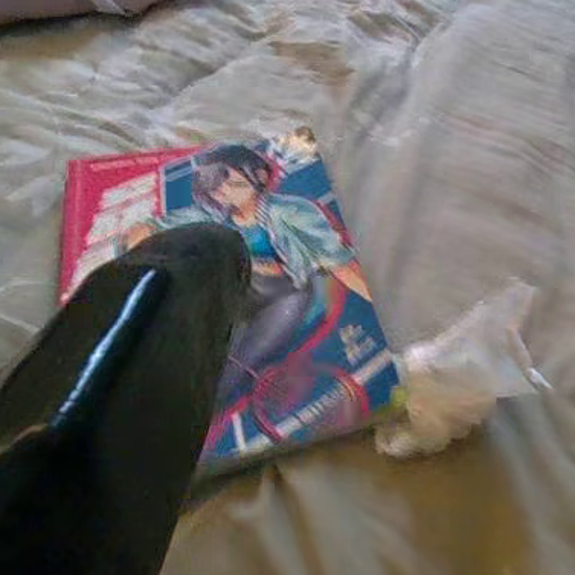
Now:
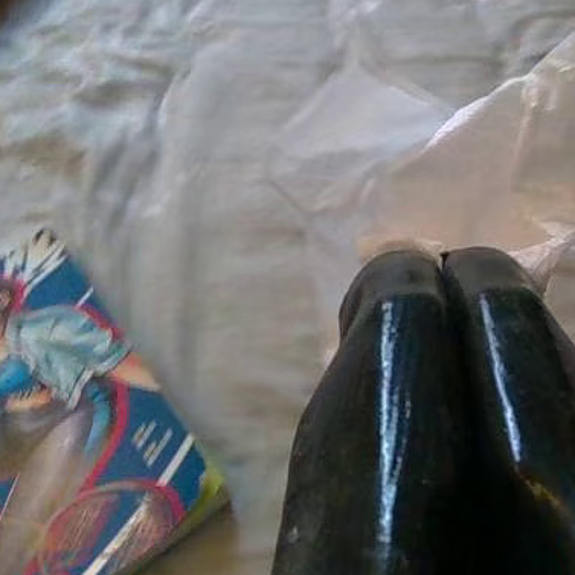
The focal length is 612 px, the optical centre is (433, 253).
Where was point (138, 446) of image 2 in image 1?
[342, 340]
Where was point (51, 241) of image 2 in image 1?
[308, 140]
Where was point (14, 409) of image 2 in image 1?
[254, 270]
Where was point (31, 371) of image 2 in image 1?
[272, 244]
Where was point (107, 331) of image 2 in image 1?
[336, 234]
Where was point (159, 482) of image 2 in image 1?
[352, 378]
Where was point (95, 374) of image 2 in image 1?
[321, 268]
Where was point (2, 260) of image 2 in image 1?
[265, 141]
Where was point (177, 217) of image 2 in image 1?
[412, 155]
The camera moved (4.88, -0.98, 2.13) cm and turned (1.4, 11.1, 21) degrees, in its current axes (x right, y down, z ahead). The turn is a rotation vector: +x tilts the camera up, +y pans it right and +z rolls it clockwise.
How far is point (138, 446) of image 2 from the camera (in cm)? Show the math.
Same point in image 1: (342, 340)
Lens distortion: small
Corrected for the turn = (342, 340) rotated by (-1.4, -11.1, -21) degrees = (260, 410)
Shift in x = 260 - 138 = 122 px
Pixels from centre = 260 - 433 = -173 px
Depth = (focal length · move right - pixels from centre · move ahead) / shift = (612 · 4.88 - (-173) · 2.13) / 122 = (2986.56 - (-368.49)) / 122 = 3355.05 / 122 = 27.5 cm
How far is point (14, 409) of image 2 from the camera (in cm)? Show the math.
Same point in image 1: (254, 270)
Lens distortion: small
Corrected for the turn = (254, 270) rotated by (-1.4, -11.1, -21) degrees = (141, 377)
Shift in x = 141 - 14 = 127 px
Pixels from centre = 141 - 433 = -292 px
Depth = (focal length · move right - pixels from centre · move ahead) / shift = (612 · 4.88 - (-292) · 2.13) / 127 = (2986.56 - (-621.96)) / 127 = 3608.52 / 127 = 28.4 cm
